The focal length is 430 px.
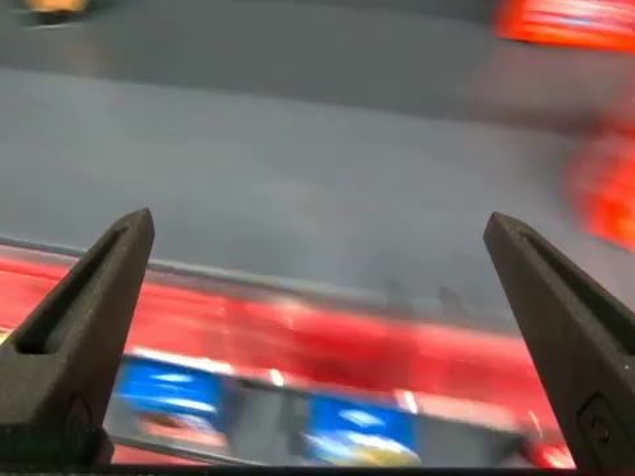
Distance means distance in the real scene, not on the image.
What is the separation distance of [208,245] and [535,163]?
18.7 centimetres

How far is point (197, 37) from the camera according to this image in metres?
0.319

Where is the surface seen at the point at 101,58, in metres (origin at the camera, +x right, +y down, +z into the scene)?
(-0.154, -0.127, 0.296)

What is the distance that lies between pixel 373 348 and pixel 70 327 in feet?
0.449

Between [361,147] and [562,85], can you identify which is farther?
[562,85]

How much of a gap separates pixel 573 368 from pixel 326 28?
12.33 inches

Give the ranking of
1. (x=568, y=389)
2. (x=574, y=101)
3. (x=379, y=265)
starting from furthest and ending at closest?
(x=574, y=101)
(x=379, y=265)
(x=568, y=389)

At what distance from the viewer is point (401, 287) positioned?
195 millimetres

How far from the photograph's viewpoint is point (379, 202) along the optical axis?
225mm

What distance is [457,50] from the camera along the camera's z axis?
0.324m

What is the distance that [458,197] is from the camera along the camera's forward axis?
231 millimetres

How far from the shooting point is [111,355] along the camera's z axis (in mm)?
90

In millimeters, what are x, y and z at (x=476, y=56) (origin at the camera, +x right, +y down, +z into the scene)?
(116, -133, 322)

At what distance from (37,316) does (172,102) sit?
0.220 m

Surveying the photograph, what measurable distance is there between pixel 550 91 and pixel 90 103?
0.302m

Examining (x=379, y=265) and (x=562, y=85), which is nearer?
(x=379, y=265)

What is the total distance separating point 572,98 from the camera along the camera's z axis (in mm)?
293

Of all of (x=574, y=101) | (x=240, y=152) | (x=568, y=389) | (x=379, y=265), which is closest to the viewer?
(x=568, y=389)

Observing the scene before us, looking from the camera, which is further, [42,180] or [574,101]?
[574,101]

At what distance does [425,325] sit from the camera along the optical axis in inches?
7.39

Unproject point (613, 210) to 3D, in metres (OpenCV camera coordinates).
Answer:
(0.135, -0.012, 0.205)

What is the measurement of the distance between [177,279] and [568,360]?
0.155 metres

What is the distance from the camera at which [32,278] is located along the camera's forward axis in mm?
192
